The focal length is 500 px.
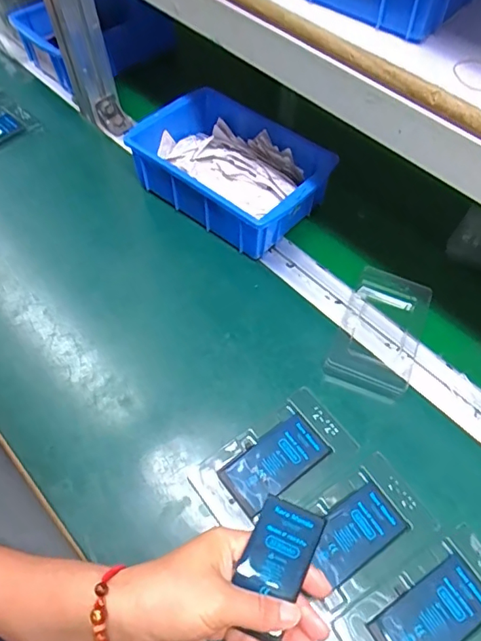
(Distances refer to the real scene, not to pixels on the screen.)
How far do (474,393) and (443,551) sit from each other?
5.55 inches

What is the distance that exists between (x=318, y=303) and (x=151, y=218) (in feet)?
0.691

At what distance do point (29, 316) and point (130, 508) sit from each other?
0.735 ft

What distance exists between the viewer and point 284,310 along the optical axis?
1.629 ft

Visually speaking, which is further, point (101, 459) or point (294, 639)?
point (101, 459)

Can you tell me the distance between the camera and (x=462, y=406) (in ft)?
1.447

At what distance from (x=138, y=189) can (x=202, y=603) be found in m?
0.441

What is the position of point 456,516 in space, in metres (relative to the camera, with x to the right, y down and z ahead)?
(0.167, 0.151, 0.387)

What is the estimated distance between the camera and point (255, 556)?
0.334 metres

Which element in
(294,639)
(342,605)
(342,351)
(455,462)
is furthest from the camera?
(342,351)

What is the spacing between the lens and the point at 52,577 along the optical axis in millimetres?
328

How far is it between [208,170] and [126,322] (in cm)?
19.2

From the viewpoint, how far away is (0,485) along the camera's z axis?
4.069ft

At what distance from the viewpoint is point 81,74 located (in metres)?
0.631

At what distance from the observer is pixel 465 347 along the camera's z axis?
47.0 cm

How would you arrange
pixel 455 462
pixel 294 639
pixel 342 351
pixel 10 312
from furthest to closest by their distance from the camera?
pixel 10 312 → pixel 342 351 → pixel 455 462 → pixel 294 639

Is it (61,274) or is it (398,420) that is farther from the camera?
(61,274)

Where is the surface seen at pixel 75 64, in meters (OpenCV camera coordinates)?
(-0.206, -0.320, 0.625)

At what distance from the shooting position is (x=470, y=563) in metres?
0.369

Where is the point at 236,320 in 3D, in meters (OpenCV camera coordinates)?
(-0.004, 0.000, 0.491)

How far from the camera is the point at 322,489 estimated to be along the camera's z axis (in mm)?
404

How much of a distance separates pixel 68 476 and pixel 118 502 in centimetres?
4.8

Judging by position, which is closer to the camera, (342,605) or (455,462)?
(342,605)
